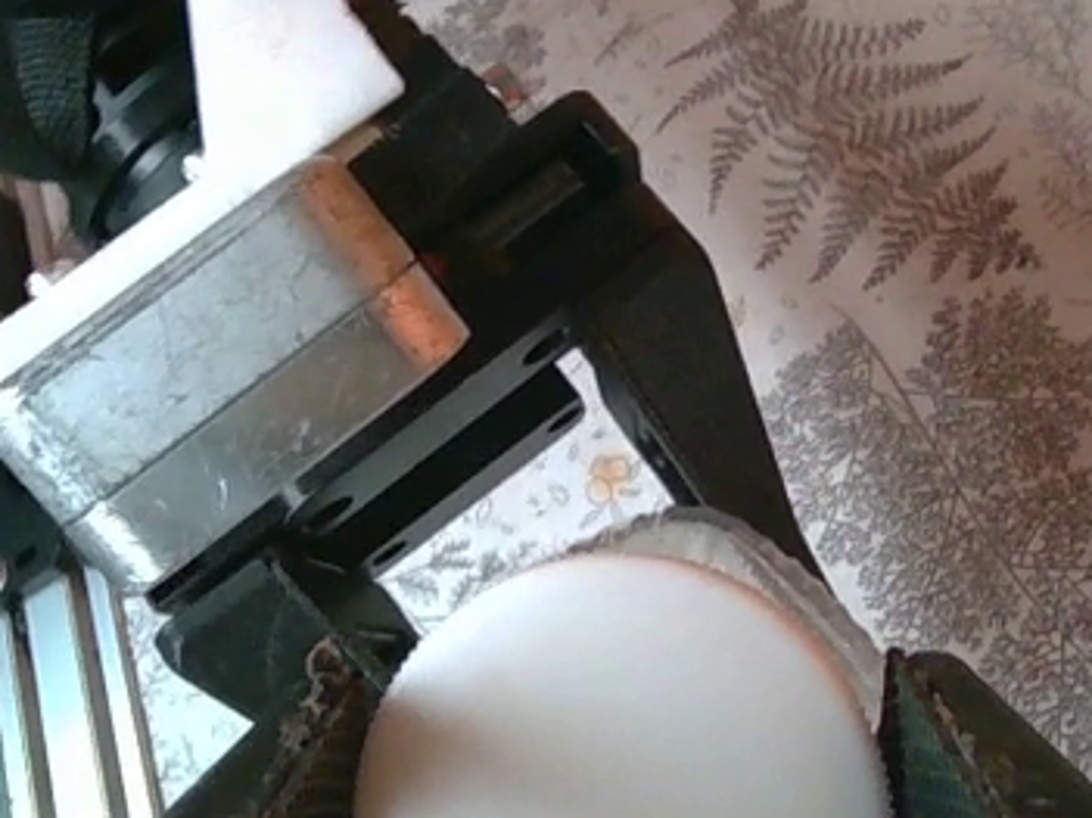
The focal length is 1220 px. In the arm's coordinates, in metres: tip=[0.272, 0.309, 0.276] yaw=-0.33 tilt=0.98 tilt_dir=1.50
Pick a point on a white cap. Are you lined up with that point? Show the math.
White cap: at (620, 807)
Going straight down, the gripper lands at: (618, 727)
Offset right in the image ≈ 0.004 m
Offset up in the image ≈ -0.007 m
Image right, in the arm's axes = (cos(yaw), sin(yaw)) = (cos(-0.33), sin(-0.33)) = (0.946, -0.324)
Image up, in the arm's axes = (-sin(yaw), cos(yaw)) = (0.324, 0.946)
Move = offset right × image right + offset up × image up = 0.004 × (0.946, -0.324) + (-0.007) × (0.324, 0.946) = (0.002, -0.008) m
Goal = tip + move = (0.272, 0.309) + (0.002, -0.008) = (0.274, 0.301) m
Distance to move = √(0.002² + (-0.008)²) = 0.008 m
Lined up (within 0.02 m)? 0.008 < 0.02, so yes
